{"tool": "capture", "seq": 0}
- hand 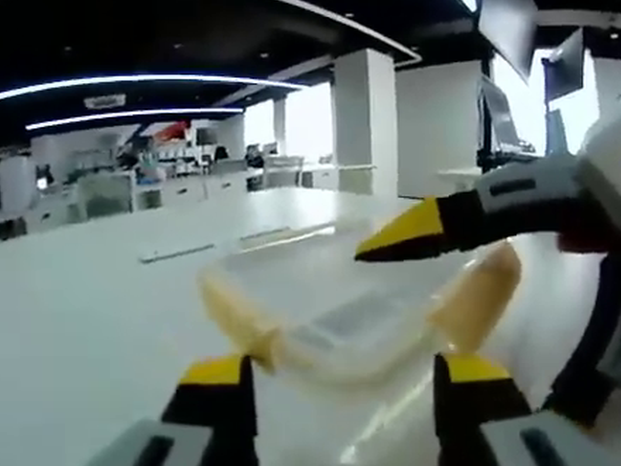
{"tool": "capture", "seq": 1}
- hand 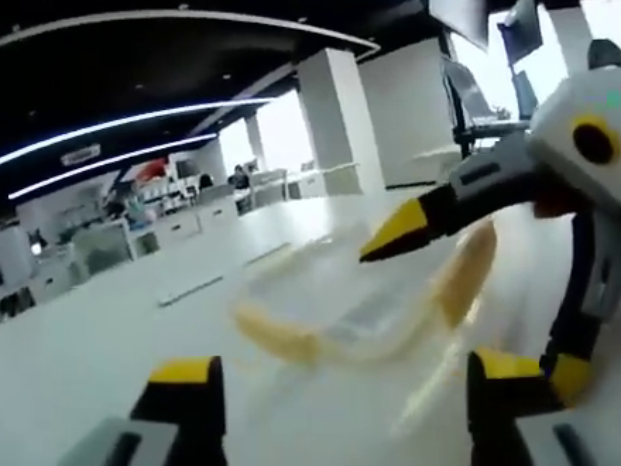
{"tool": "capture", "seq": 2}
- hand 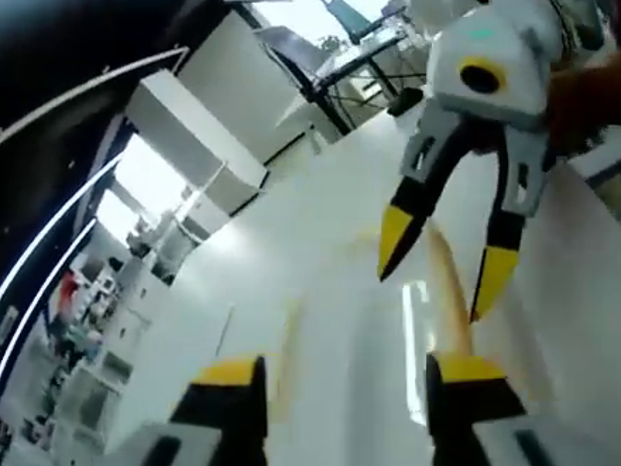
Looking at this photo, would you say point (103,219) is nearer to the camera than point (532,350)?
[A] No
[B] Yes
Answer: [A]
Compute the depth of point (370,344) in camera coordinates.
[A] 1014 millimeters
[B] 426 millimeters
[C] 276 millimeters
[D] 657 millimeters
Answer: [C]
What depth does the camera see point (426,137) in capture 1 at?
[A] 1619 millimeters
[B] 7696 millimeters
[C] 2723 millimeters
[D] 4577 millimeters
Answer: [D]
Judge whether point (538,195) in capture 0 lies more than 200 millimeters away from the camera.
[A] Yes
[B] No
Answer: [B]
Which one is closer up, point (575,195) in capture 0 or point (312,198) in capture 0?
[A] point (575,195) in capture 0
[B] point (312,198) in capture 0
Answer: [A]
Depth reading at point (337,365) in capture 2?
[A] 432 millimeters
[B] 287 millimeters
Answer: [B]
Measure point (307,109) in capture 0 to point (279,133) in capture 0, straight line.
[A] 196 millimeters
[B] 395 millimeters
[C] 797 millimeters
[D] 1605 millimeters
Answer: [C]
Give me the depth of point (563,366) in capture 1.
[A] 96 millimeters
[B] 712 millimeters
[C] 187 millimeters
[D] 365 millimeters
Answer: [A]
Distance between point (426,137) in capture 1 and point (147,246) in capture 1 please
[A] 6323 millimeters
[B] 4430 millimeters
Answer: [B]
